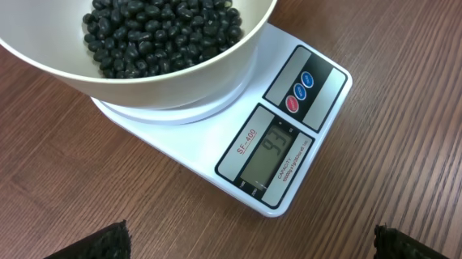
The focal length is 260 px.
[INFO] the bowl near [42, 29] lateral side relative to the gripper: Left
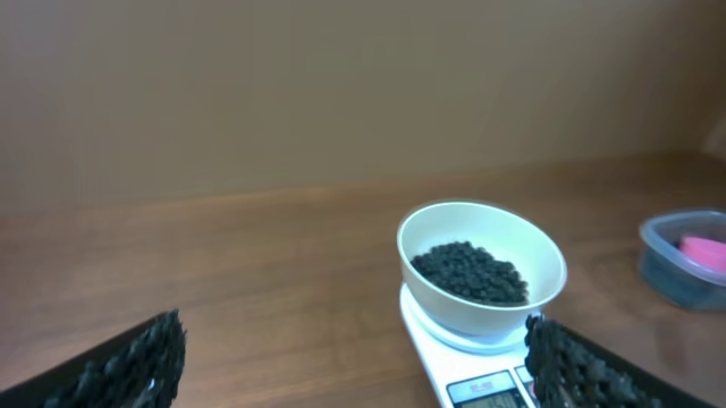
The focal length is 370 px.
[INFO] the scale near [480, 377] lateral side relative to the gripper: Right
